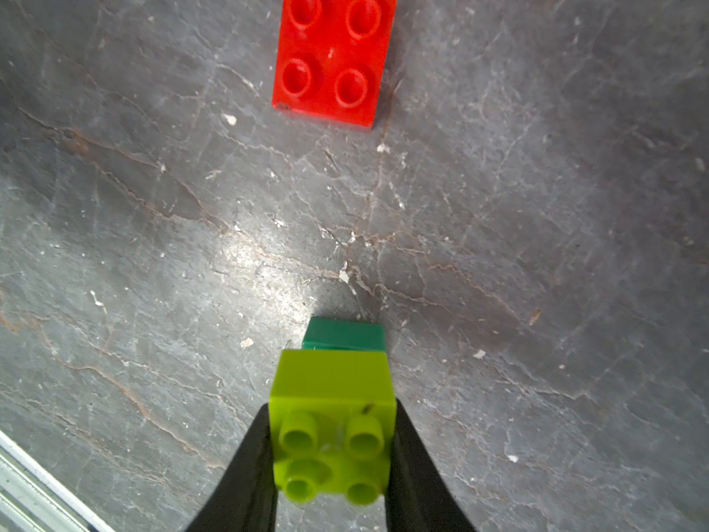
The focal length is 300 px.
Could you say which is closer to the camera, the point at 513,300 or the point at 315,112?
the point at 315,112

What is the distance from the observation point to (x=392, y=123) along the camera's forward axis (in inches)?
4.19

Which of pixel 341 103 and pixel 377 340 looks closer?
pixel 341 103

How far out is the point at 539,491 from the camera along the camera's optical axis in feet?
0.489

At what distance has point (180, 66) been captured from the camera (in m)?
0.103

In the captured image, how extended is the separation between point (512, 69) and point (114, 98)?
145mm

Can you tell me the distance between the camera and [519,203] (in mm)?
113

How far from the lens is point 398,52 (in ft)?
0.330

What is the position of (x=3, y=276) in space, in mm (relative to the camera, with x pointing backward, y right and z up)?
(-130, -171, -5)

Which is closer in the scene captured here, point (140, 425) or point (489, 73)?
point (489, 73)

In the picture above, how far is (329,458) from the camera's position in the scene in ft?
0.261

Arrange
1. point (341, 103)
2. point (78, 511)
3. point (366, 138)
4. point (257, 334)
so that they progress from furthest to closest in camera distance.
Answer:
point (78, 511)
point (257, 334)
point (366, 138)
point (341, 103)

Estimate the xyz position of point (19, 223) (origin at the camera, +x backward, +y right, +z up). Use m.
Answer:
(-0.122, -0.153, 0.018)

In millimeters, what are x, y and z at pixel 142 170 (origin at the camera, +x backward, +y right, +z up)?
(-113, -87, 36)

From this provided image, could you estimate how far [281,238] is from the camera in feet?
0.391

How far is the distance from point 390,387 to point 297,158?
0.080 m

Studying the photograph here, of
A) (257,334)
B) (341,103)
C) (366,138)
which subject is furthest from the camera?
(257,334)

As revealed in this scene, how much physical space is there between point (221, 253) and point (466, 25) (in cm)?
11.7

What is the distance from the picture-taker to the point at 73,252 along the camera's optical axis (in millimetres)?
124

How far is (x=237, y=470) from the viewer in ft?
0.205

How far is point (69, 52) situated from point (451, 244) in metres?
0.161

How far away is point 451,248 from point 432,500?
0.080m

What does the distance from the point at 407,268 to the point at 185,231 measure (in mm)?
93
